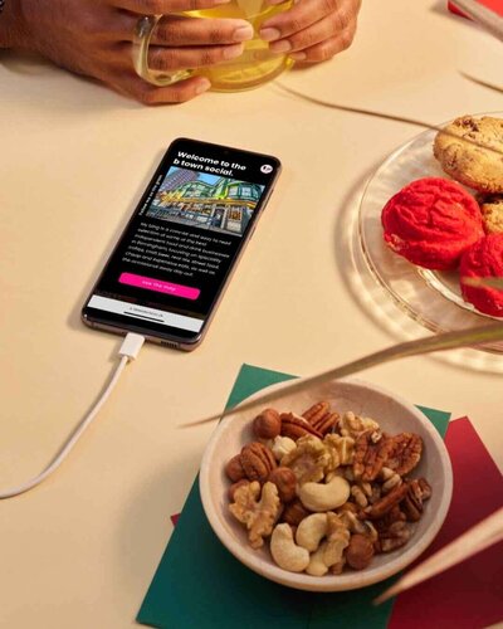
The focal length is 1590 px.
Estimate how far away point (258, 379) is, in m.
0.922
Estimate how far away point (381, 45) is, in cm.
113.7
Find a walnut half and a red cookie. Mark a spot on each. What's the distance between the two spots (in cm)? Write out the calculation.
Walnut half: pixel (257, 510), depth ≈ 81.9 cm
Red cookie: pixel (431, 223), depth ≈ 93.9 cm
Difference in the image plane ≈ 18.6 cm
Depth difference = 93.9 - 81.9 = 12.0 cm
Total distance = √(difference in the image plane² + depth difference²) = √(18.6² + 12.0²) = 22.1 cm
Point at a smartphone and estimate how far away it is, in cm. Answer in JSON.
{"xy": [182, 244], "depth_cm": 97.5}
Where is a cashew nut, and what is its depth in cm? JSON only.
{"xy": [288, 550], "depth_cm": 79.9}
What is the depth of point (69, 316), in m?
0.962
